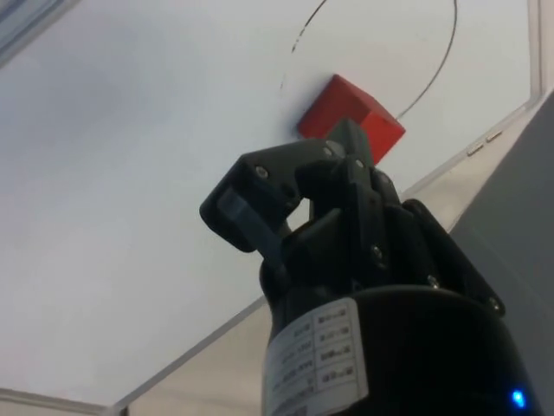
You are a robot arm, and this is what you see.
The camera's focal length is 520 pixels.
distance from camera to the cube @ (373, 124)? Use millimeters.
363
I'd like the distance from the camera to pixel (218, 73). Use millimeters.
346
What's the distance between pixel (481, 85) and the cube @ (373, 124)? Use millimeters.
184
Verify: pixel (513, 237) has smaller depth from the camera than pixel (22, 235). True or false?
False.
Pixel (76, 352) is how far from pixel (513, 237)? Use millimeters.
495
Is pixel (481, 85) nearer to the camera than pixel (523, 196), or the other way round?
pixel (481, 85)
